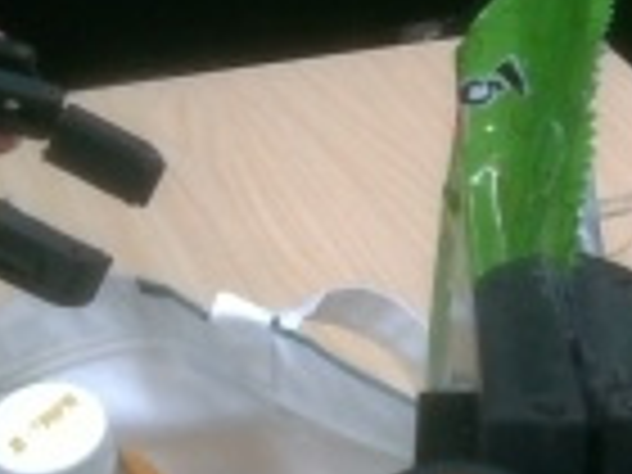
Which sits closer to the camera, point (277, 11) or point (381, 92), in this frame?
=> point (381, 92)
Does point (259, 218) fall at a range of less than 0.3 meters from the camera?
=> No
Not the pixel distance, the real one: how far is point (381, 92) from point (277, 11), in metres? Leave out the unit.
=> 0.898
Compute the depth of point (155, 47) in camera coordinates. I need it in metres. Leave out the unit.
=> 1.494
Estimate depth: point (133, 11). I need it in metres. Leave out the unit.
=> 1.439
